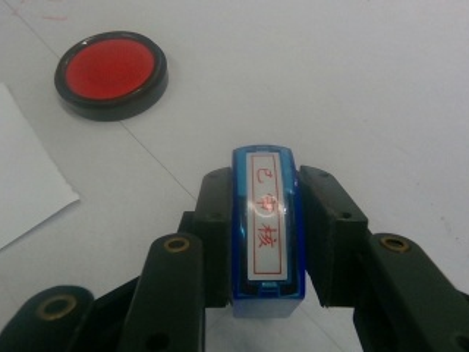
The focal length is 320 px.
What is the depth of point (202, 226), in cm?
7.4
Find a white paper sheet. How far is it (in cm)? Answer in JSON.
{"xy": [3, 188], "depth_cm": 16.9}
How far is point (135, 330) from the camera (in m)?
0.05
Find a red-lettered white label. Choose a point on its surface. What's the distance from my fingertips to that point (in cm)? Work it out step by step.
Where the fingertips would meet: pixel (262, 194), depth ≈ 11.2 cm
Red-lettered white label: pixel (266, 241), depth ≈ 8.3 cm
Ahead = object depth - fingertip depth = 8.3 - 11.2 = -2.9 cm
Right of the fingertips ≈ -0.1 cm
Down from the fingertips ≈ 1.1 cm
Distance = sqrt(ahead^2 + right^2 + down^2) = sqrt((-2.9)^2 + (-0.1)^2 + 1.1^2) = 3.1 cm
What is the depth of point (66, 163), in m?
0.18
